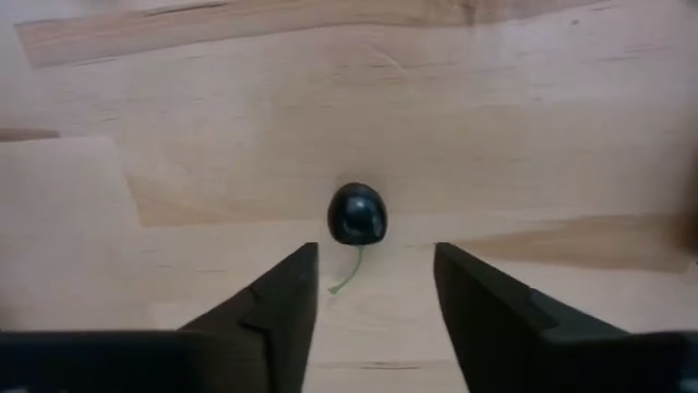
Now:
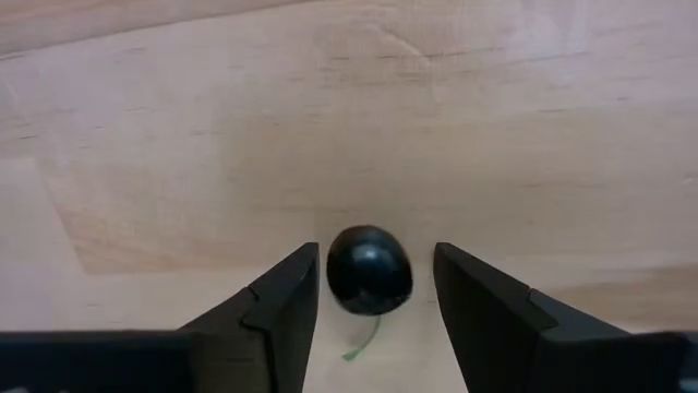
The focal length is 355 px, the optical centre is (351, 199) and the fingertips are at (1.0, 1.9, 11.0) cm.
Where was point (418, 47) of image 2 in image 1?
[397, 60]
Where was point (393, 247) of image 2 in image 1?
[376, 200]
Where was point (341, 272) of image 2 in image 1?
[337, 216]
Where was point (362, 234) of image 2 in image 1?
[354, 189]
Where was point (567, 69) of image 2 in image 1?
[501, 77]
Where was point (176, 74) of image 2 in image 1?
[223, 75]
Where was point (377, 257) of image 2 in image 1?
[365, 206]
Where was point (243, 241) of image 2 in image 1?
[266, 200]
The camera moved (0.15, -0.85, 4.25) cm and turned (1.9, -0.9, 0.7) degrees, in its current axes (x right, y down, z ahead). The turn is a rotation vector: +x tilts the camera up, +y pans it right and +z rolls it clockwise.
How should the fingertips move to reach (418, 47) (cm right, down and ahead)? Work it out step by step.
Same point in image 1: (397, 60)
Lens distortion: small
Corrected for the turn = (397, 60) rotated by (-1.9, 0.9, -0.7) degrees = (400, 73)
Shift in y = 73 - 47 = 26 px
Pixels from centre = 73 - 199 = -126 px
Depth = (focal length × move down - pixels from centre × move ahead) / shift = (355 × (-0.85) - (-126) × 4.25) / 26 = (-301.75 - (-535.5)) / 26 = 233.75 / 26 = 9.0 cm
Right of the camera = (x - centre x) × depth / focal length = (418 - 351) × 9.0 / 355 = 1.7 cm
Down from the camera = (y - centre y) × depth / focal length = (47 - 199) × 9.0 / 355 = -3.9 cm
Offset = (right, down, depth) - fingertips = (1.7, -3.9, 9.0) - (1.0, 1.9, 11.0) = (0.7, -5.8, -2.0) cm
Between the fingers? no
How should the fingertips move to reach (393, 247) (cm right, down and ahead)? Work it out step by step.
Same point in image 1: (376, 200)
Lens distortion: small
Corrected for the turn = (376, 200) rotated by (-1.9, 0.9, -0.7) degrees = (382, 211)
Shift in y = 211 - 247 = -36 px
Pixels from centre = 211 - 199 = 12 px
Depth = (focal length × move down - pixels from centre × move ahead) / shift = (355 × (-0.85) - 12 × 4.25) / (-36) = (-301.75 - 51) / (-36) = -352.75 / (-36) = 9.8 cm
Right of the camera = (x - centre x) × depth / focal length = (393 - 351) × 9.8 / 355 = 1.2 cm
Down from the camera = (y - centre y) × depth / focal length = (247 - 199) × 9.8 / 355 = 1.3 cm
Offset = (right, down, depth) - fingertips = (1.2, 1.3, 9.8) - (1.0, 1.9, 11.0) = (0.2, -0.6, -1.2) cm
Between the fingers? yes
